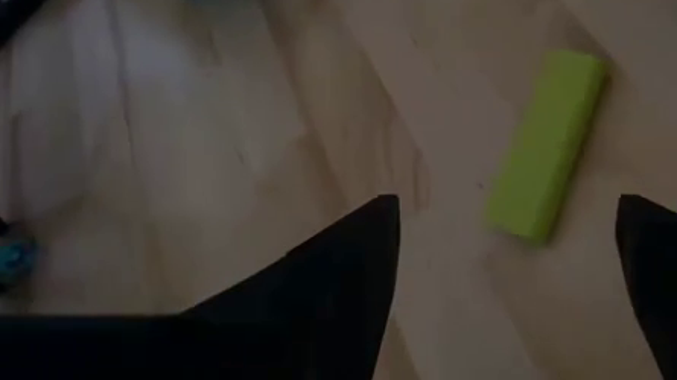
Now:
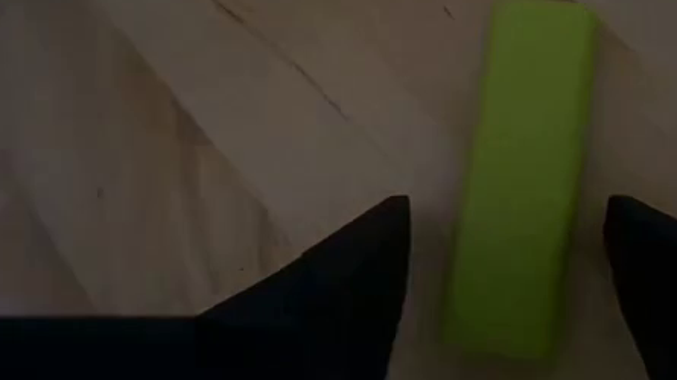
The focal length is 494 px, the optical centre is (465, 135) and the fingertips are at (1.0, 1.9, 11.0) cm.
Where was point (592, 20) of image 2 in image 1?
[599, 65]
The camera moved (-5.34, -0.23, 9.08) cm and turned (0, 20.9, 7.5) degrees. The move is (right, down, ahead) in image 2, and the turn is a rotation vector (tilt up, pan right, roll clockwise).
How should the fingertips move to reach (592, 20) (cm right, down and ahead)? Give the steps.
Same point in image 1: (599, 65)
Lens distortion: small
Corrected for the turn = (599, 65) rotated by (0, -20.9, -7.5) degrees = (406, 62)
Shift in x = 406 - 592 = -186 px
Pixels from centre = 406 - 465 = -59 px
Depth = (focal length * move right - pixels from centre * move ahead) / shift = (494 * (-5.34) - (-59) * 9.08) / (-186) = (-2637.96 - (-535.72)) / (-186) = -2102.24 / (-186) = 11.3 cm
Right of the camera = (x - centre x) * depth / focal length = (592 - 465) * 11.3 / 494 = 2.9 cm
Down from the camera = (y - centre y) * depth / focal length = (20 - 135) * 11.3 / 494 = -2.6 cm
From the fingertips = (right, down, depth) - fingertips = (2.9, -2.6, 11.3) - (1.0, 1.9, 11.0) = (1.9, -4.5, 0.3) cm
Would the fingertips close on that exact spot? no
